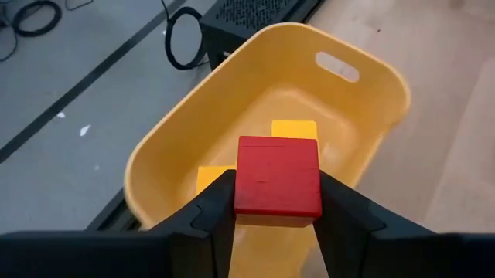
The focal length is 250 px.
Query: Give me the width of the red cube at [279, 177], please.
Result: 3.1 cm
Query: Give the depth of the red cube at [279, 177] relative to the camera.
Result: 9.3 cm
